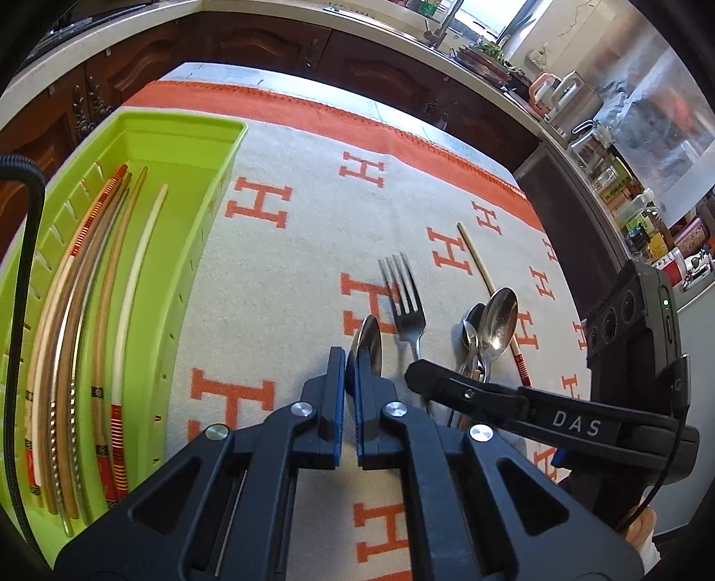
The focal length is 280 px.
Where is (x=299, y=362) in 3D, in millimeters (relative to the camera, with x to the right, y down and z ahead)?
(-33, 41, 151)

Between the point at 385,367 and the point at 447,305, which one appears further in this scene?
the point at 447,305

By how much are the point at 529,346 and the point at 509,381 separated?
0.193 feet

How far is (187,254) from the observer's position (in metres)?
0.11

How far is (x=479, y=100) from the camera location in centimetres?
61.4

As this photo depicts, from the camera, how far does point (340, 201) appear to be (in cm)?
22.3

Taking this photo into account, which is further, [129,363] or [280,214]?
[280,214]

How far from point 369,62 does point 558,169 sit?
643 millimetres

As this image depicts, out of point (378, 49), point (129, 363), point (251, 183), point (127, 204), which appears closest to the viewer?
point (129, 363)

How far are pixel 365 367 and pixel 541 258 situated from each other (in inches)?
14.88

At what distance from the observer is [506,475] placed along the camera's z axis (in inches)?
2.12

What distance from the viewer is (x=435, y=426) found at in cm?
7.2

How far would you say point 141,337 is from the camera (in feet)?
0.38

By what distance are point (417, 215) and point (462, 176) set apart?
159mm

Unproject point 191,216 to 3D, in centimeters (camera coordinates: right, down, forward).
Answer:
(-11.4, -5.0, 16.0)

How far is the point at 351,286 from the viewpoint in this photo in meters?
0.19

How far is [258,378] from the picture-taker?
5.42 inches

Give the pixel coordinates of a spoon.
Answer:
(367, 342)
